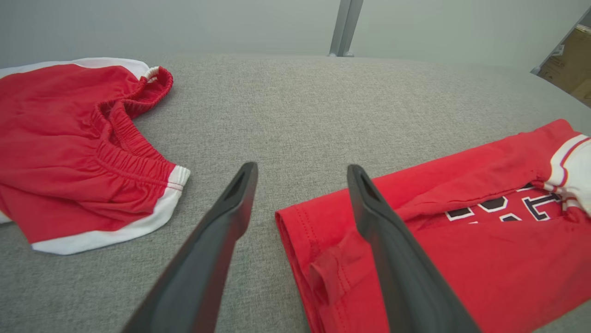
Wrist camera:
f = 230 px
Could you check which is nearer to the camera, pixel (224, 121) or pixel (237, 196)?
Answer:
pixel (237, 196)
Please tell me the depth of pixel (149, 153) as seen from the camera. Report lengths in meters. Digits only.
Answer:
0.169
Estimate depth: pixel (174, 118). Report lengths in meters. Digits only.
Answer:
0.216
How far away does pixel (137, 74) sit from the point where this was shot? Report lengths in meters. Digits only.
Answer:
0.238
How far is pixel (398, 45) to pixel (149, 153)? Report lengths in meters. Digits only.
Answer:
0.772
